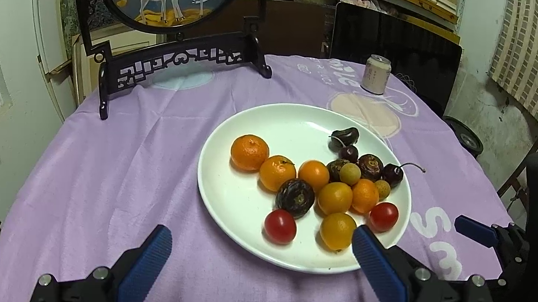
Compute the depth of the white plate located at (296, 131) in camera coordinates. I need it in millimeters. I'd estimate 335 millimeters.
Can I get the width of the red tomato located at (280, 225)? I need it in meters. Roughly 0.029 meters.
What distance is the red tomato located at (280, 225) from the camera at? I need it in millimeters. About 195 millimeters.
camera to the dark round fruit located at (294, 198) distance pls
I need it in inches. About 8.6 inches.
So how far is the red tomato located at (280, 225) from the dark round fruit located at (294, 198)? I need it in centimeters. I get 3.4 centimeters.
